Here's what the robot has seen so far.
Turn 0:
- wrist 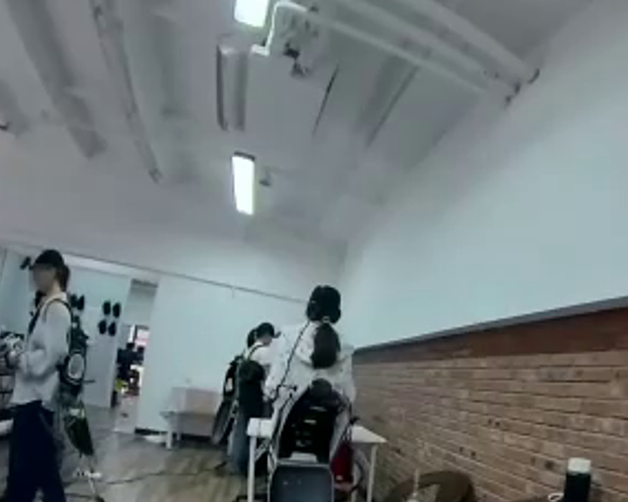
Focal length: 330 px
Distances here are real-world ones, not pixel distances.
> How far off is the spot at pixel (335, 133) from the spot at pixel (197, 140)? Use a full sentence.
The spot at pixel (335, 133) lies at a distance from the spot at pixel (197, 140) of about 184cm.
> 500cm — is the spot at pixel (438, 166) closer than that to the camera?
Yep.
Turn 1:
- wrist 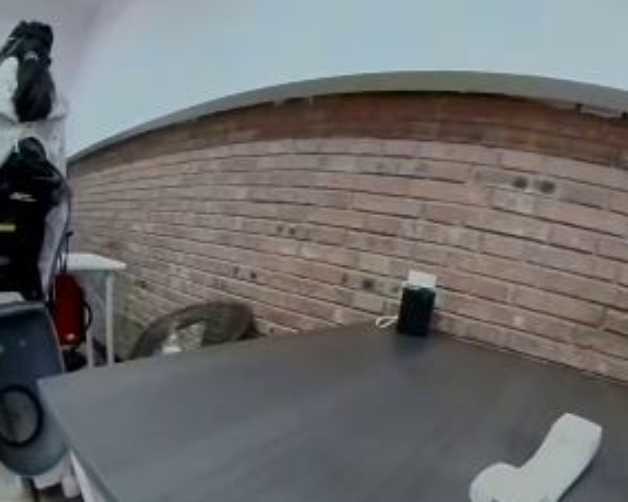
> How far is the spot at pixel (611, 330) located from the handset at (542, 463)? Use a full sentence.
Measured point to point, the spot at pixel (611, 330) and the handset at (542, 463) are 61cm apart.
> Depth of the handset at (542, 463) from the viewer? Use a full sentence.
From where the picture was taken, the handset at (542, 463) is about 20cm away.
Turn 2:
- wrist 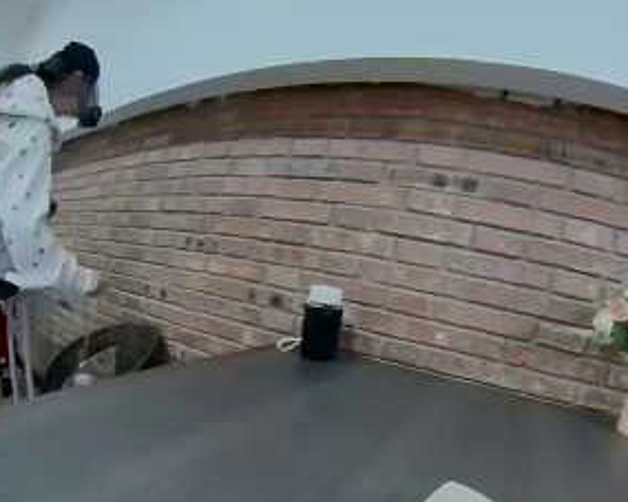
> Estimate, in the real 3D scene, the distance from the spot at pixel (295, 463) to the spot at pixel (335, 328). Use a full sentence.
The segment joining the spot at pixel (295, 463) and the spot at pixel (335, 328) has a length of 42cm.
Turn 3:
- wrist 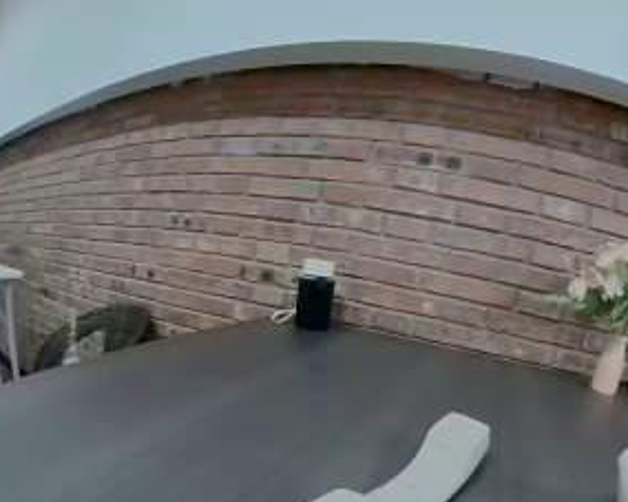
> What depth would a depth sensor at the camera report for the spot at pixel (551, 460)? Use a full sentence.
In camera coordinates, the spot at pixel (551, 460) has a depth of 24cm.
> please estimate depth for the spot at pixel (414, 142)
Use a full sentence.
The camera sees the spot at pixel (414, 142) at a depth of 84cm.
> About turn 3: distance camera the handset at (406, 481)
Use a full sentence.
The distance between the lens and the handset at (406, 481) is 21cm.
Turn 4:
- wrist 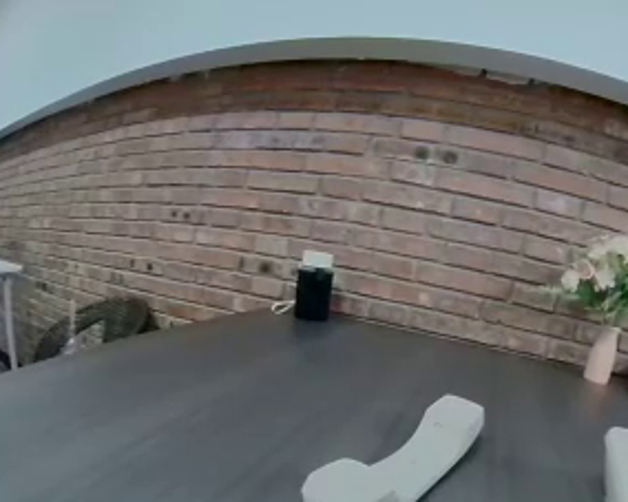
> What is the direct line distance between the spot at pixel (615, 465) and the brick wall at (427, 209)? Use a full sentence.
Going straight from the spot at pixel (615, 465) to the brick wall at (427, 209) covers 73cm.
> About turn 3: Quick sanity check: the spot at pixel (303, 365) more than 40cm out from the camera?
Yep.
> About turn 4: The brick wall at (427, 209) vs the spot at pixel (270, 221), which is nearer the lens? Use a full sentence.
Between the spot at pixel (270, 221) and the brick wall at (427, 209), the nearer to the camera turns out to be the brick wall at (427, 209).
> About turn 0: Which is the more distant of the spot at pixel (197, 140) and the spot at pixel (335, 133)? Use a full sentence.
Between the spot at pixel (197, 140) and the spot at pixel (335, 133), the object deeper in the scene is the spot at pixel (197, 140).
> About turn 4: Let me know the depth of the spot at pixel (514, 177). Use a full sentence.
The spot at pixel (514, 177) has a depth from the camera of 72cm.
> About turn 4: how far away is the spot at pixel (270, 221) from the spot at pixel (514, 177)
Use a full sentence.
Between the spot at pixel (514, 177) and the spot at pixel (270, 221), the distance is 66cm.
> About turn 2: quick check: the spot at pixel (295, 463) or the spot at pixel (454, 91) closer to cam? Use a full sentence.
Between the spot at pixel (454, 91) and the spot at pixel (295, 463), the nearer to the camera turns out to be the spot at pixel (295, 463).
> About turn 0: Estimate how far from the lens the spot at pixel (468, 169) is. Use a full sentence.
Looking through the camera, the spot at pixel (468, 169) is about 198cm away.
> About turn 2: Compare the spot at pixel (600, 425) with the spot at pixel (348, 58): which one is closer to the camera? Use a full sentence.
Of the two, the spot at pixel (600, 425) and the spot at pixel (348, 58), the one nearest the camera is the spot at pixel (600, 425).
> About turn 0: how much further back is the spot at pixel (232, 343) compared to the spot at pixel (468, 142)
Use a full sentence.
Taking the spot at pixel (468, 142) as the reference, the spot at pixel (232, 343) is farther away by 234cm.
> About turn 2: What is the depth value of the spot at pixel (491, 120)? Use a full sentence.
The camera is separated from the spot at pixel (491, 120) by 71cm.
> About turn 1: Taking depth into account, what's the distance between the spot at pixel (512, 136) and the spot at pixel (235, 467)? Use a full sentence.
Between the spot at pixel (512, 136) and the spot at pixel (235, 467), the distance is 93cm.
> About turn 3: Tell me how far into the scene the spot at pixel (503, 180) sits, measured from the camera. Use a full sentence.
The distance from the camera to the spot at pixel (503, 180) comes out to 72cm.
